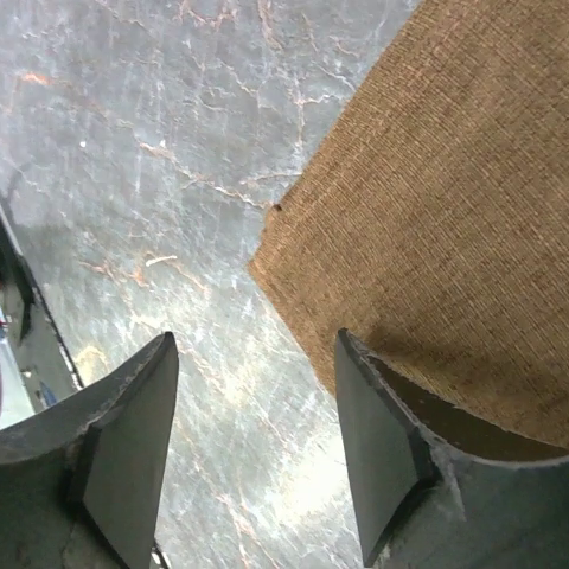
1. Compute the distance from the fingertips to the cloth at x=516, y=225.
75 mm
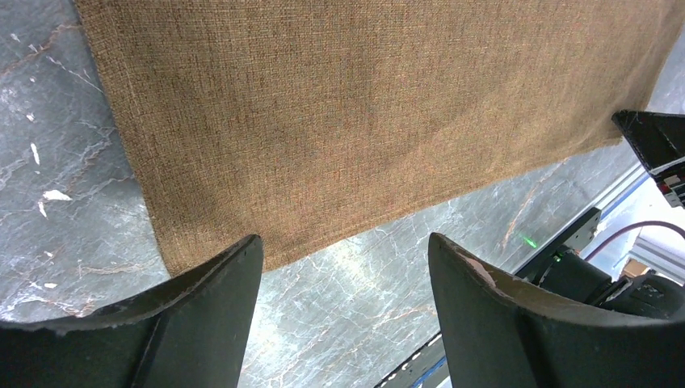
2. Compute the distance from the fingertips to the cloth at x=317, y=115.
63 mm
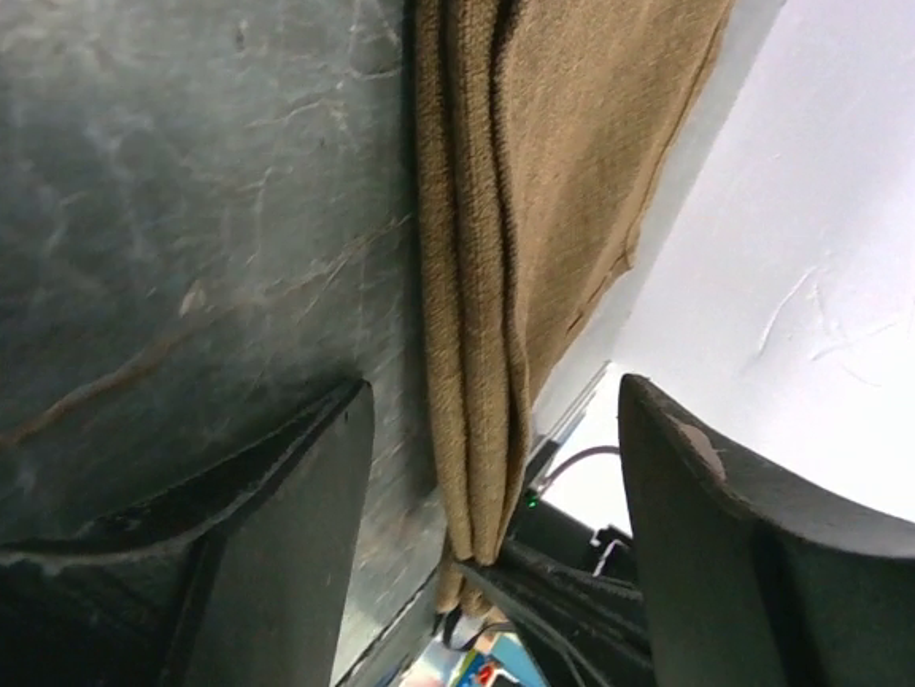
3. Compute the distance from the fingertips to the cloth at x=569, y=15.
79 mm
